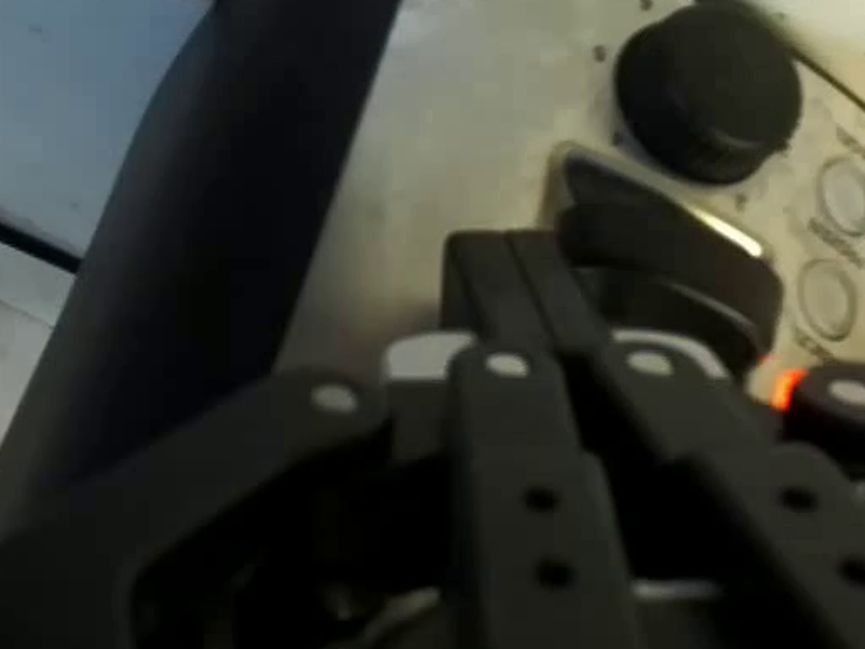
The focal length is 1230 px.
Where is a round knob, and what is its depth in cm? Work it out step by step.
Pixel: (707, 83)
Endpoints: (655, 25), (763, 160)
Size in pixels = sqrt((763 - 655)^2 + (160 - 25)^2) = 173 px
Actual size: about 2.6 cm
Depth = focal length * actual size / size in pixels = 1230 * 2.6 / 173 = 18.5 cm
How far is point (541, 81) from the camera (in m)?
0.19
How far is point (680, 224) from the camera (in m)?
0.19
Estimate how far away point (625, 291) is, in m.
0.18
